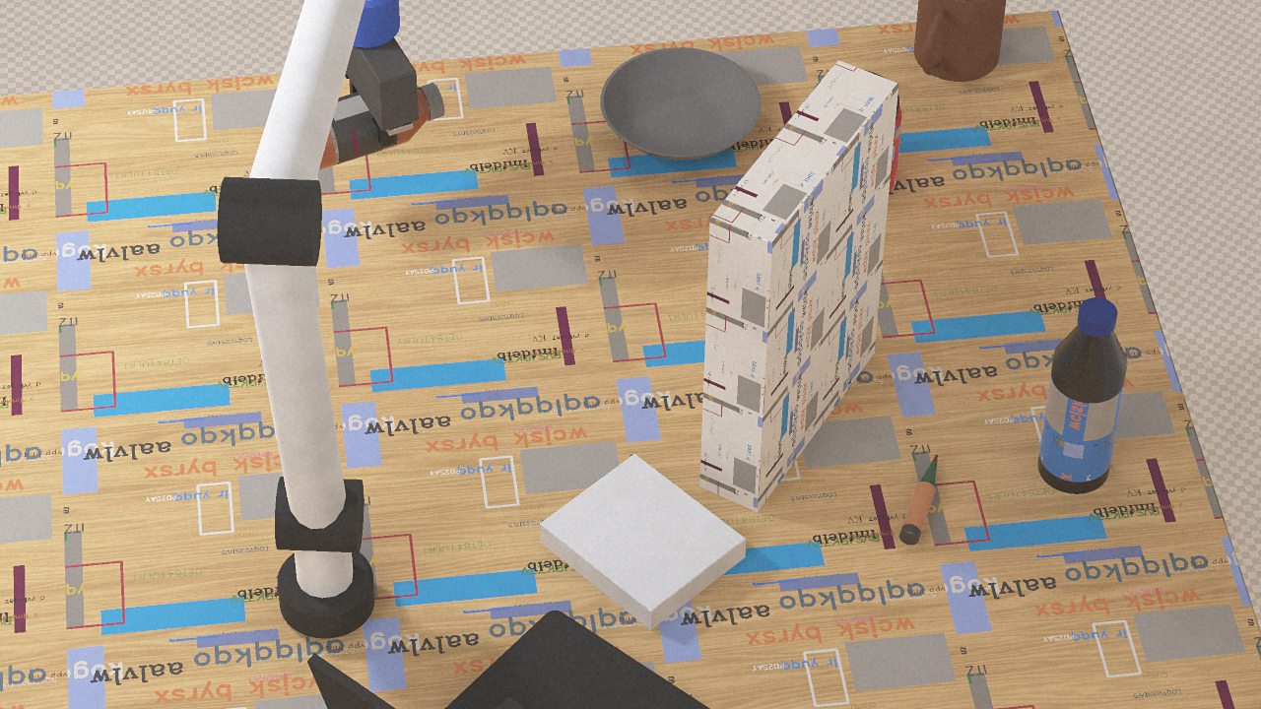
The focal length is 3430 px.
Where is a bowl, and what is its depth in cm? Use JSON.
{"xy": [680, 102], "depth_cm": 308.2}
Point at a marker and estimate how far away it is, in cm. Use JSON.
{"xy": [919, 506], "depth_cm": 274.5}
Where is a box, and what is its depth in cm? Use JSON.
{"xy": [795, 284], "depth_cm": 261.9}
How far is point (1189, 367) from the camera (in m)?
3.833
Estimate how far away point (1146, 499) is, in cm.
277.3
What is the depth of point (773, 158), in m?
2.596
